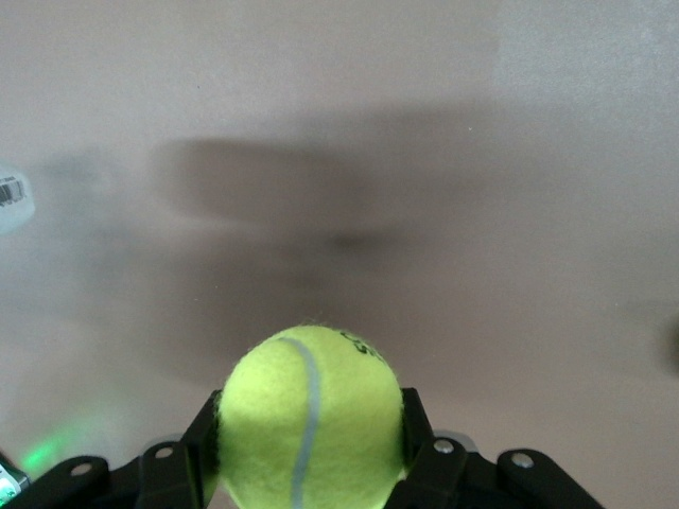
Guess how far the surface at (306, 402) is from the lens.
Roughly 112 millimetres.
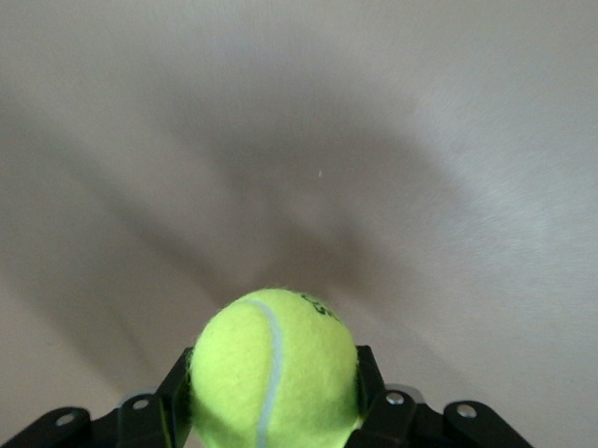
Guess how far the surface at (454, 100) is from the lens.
Roughly 180 millimetres.
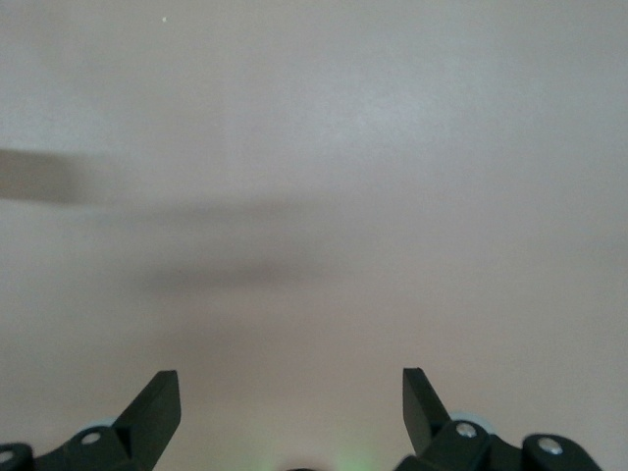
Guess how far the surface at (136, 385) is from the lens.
Roughly 652 millimetres.
